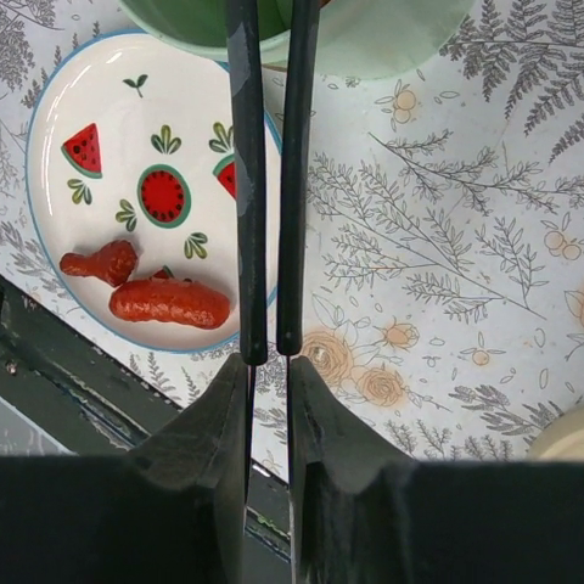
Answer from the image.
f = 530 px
(1) Would the centre of the photo get closer to the white plate at 130,85 if the white plate at 130,85 were nudged slightly leftward?
A) no
B) yes
Solution: A)
(2) Which way should the gripper drift, right or left, to steer clear of the white plate at 130,85?
A) left
B) right
Solution: B)
(3) Would moving the gripper left in the camera's view bring it closer to the glossy red sausage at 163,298?
A) yes
B) no
Solution: A)
